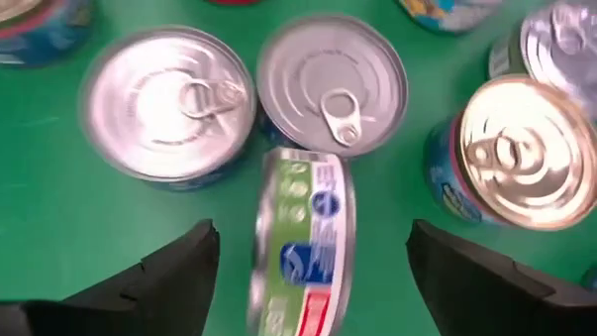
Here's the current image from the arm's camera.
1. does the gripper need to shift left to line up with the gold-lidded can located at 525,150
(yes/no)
No.
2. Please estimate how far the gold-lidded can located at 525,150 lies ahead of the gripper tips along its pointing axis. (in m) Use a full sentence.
Along the tool axis, the gold-lidded can located at 525,150 sits beyond the tool tip by 0.080m.
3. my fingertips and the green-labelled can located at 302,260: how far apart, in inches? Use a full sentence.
The straight-line distance between the gripper tips and the green-labelled can located at 302,260 is 0.4in.
